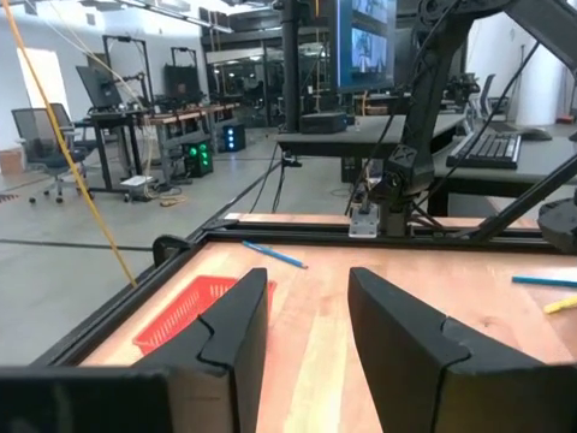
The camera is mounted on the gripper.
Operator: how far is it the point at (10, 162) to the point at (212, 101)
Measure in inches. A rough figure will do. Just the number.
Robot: 121
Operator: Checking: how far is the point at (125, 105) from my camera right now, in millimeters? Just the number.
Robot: 4505
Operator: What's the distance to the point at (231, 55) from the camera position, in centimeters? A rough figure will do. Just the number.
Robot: 581
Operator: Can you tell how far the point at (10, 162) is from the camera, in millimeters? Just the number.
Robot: 5503
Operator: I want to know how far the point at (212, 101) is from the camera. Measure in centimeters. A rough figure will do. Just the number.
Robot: 595
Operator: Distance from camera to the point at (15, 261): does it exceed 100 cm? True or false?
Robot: True.
